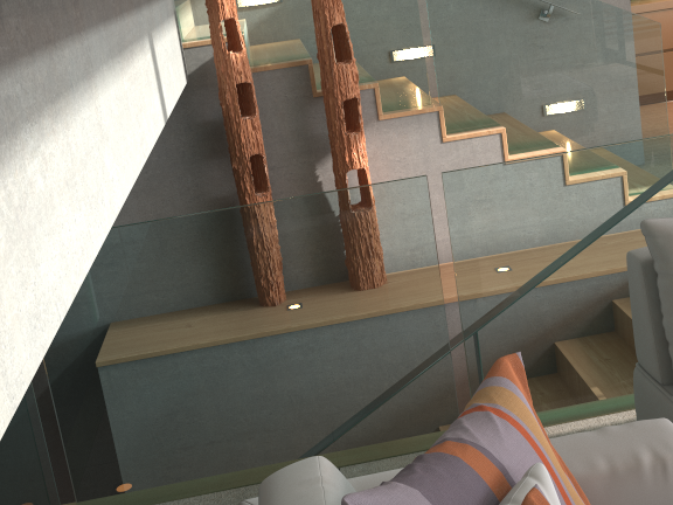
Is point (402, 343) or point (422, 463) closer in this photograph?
point (422, 463)

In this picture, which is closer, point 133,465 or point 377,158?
point 133,465

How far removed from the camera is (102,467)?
359cm

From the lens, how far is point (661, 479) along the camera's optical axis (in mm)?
2266

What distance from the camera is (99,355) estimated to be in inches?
137

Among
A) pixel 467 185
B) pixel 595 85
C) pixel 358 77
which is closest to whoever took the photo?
pixel 467 185

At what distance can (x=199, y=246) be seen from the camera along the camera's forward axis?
3405 millimetres

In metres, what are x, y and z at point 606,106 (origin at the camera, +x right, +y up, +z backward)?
(1.49, 0.80, -5.56)

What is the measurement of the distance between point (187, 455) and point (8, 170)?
2160mm

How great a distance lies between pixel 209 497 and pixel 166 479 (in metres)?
0.16

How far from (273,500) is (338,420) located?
5.25 feet

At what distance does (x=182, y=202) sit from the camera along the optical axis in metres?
5.43

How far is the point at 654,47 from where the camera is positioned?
18.0ft

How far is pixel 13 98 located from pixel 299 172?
3.76 m

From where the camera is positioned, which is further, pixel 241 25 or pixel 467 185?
pixel 241 25

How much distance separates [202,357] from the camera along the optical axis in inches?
138

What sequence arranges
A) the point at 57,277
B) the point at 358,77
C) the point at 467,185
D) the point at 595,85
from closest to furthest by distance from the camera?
the point at 57,277, the point at 467,185, the point at 358,77, the point at 595,85

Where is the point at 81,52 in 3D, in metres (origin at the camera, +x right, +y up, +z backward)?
(-0.58, 0.46, -2.36)

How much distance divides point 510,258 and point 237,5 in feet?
8.00

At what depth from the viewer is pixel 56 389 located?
3501 mm

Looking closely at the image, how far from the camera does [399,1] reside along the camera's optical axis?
5315mm

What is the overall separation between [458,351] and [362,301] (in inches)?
70.9

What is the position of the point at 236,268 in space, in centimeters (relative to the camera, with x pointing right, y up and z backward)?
(-33, -5, -344)
